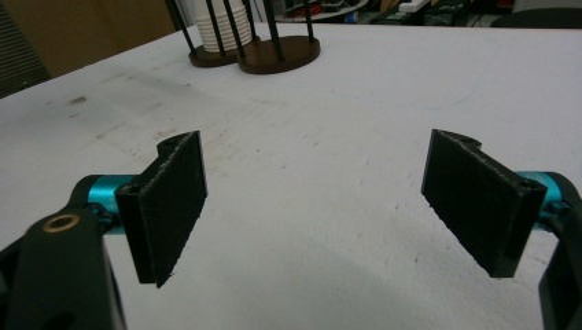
Which has the lower depth value, point (x=357, y=95) or point (x=228, y=40)? Answer: point (x=357, y=95)
Who is nearer to the camera, point (x=472, y=274) or point (x=62, y=112)? Answer: point (x=472, y=274)
In this picture, how far from the camera is point (x=148, y=146) in mm? Digits only. Answer: 262
How far back from the lens is point (x=240, y=246) in mm? Digits only. Answer: 160
Depth of point (x=552, y=290) from the viewer in mm? Digits only. Answer: 60
Tell me how far it is between point (x=148, y=146) and point (x=472, y=274). [mm] Digits only. Answer: 251
